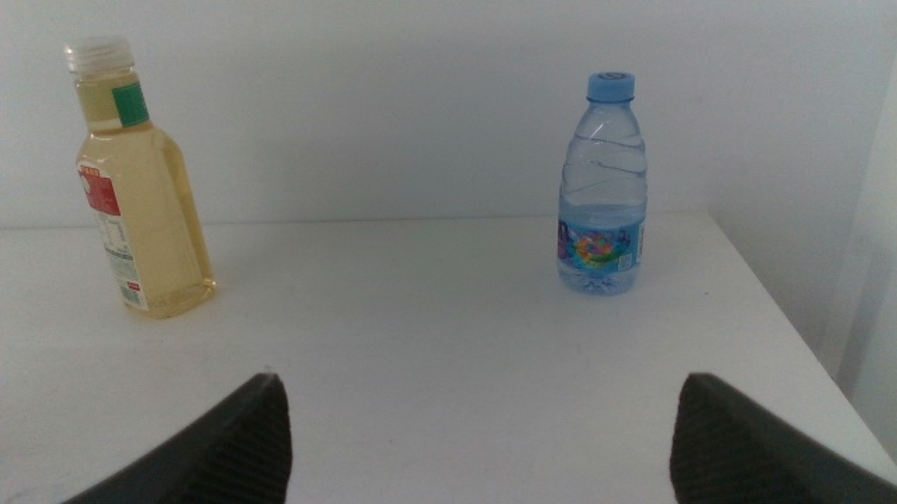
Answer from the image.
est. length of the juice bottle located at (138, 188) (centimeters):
20.7
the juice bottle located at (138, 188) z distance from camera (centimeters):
45.0
